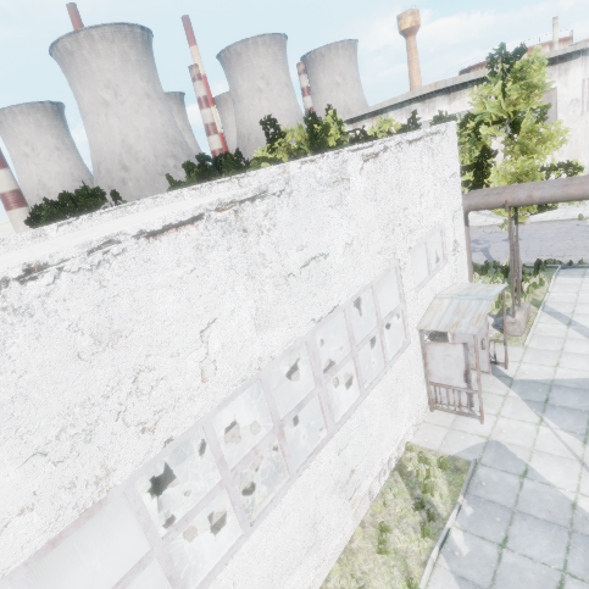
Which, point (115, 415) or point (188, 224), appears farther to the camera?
point (188, 224)

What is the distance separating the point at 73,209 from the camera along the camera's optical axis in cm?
2882

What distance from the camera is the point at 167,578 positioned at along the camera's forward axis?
5220 millimetres

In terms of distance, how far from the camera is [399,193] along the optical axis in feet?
33.0

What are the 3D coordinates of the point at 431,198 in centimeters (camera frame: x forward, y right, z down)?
(1165, 395, -280)

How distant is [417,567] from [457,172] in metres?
11.4

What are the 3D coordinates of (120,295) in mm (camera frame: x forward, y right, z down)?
(4519, -2071, 16)

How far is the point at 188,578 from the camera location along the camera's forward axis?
8646 mm

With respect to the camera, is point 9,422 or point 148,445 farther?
point 148,445

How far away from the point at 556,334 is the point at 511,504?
8.05m

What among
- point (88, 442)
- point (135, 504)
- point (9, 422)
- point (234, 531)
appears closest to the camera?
point (9, 422)

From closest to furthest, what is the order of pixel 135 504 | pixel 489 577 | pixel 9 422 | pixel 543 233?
pixel 9 422, pixel 135 504, pixel 489 577, pixel 543 233

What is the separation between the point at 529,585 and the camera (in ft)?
24.0

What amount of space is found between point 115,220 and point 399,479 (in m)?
19.6

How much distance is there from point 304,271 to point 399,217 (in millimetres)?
4120

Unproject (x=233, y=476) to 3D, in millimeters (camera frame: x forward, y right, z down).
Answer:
(6075, -976, 2878)

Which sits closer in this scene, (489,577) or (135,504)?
(135,504)

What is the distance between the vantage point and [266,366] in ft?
21.6

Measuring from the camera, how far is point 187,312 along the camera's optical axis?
526 centimetres

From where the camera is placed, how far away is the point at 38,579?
30.8 ft

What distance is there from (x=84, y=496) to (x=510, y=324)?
15085 millimetres

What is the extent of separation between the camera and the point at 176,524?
5325 mm

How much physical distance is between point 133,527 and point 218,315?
27.2 ft
